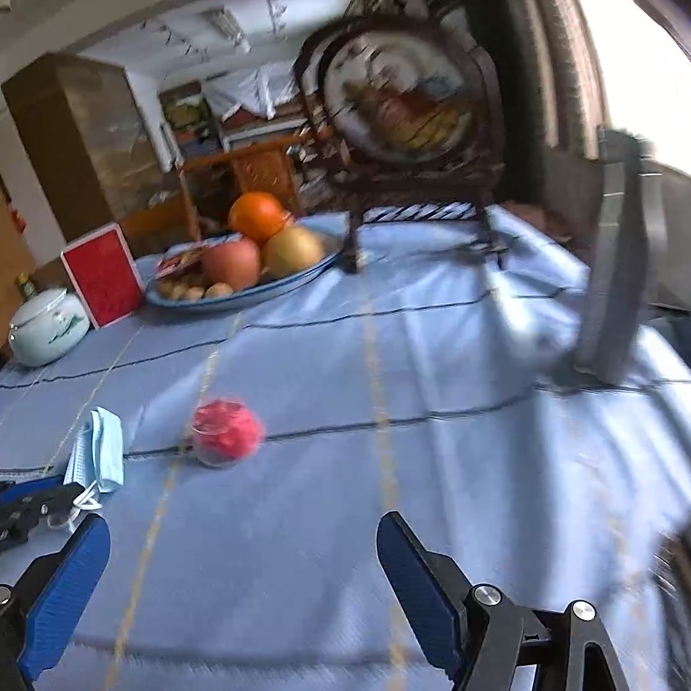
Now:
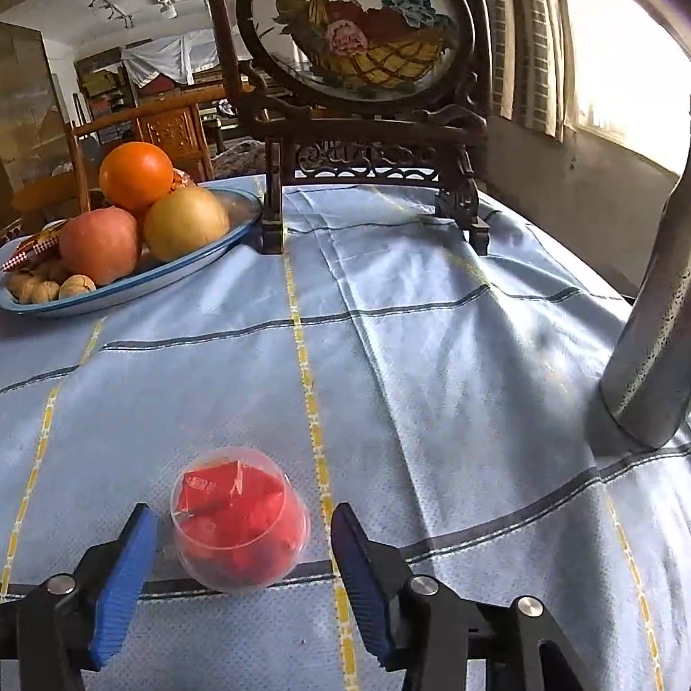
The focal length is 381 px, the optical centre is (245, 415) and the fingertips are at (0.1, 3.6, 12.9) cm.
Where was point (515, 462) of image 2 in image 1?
[493, 383]
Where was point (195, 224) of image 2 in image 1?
[300, 253]
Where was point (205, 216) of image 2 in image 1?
[307, 247]
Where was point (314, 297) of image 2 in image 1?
[379, 300]
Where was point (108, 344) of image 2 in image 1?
[246, 326]
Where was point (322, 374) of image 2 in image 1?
[380, 342]
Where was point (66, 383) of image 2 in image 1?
[220, 347]
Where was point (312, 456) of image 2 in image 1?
[370, 378]
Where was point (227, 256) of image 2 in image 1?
[323, 275]
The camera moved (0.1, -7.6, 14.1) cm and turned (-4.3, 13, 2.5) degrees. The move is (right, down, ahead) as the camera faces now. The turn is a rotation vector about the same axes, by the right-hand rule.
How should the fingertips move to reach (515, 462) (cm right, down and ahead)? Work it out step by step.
Match in image 1: (493, 383)
Lens distortion: noticeable, but triangulation still works here
Corrected for the turn = (493, 383) rotated by (4.3, -13, -2.5) degrees = (384, 351)
Disparity in x = 384 − 515 = -131 px
Pixels from centre = 384 − 245 = 139 px
Depth = (focal length × move right − pixels from centre × move ahead) / disparity = (381 × 0.1 − 139 × 14.1) / (-131) = (38.1 − 1959.9) / (-131) = -1921.8 / (-131) = 14.7 cm
Right of the camera ≈ 12.8 cm
Down from the camera ≈ 2.2 cm
From the fingertips = (right, down, depth) − fingertips = (12.8, 2.2, 14.7) − (0.1, 3.6, 12.9) = (12.7, -1.4, 1.8) cm
Would closing now pinch that exact spot? no
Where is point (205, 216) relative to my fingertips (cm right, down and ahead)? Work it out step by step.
Match in image 1: (307, 247)
Lens distortion: too large to triangulate
Depth ≈ 29.5 cm
Right of the camera ≈ -3.5 cm
Down from the camera ≈ -17.2 cm
From the fingertips = (right, down, depth) − fingertips = (-3.5, -17.2, 29.5) − (0.1, 3.6, 12.9) = (-3.6, -20.8, 16.6) cm
Would closing now pinch that exact spot? no
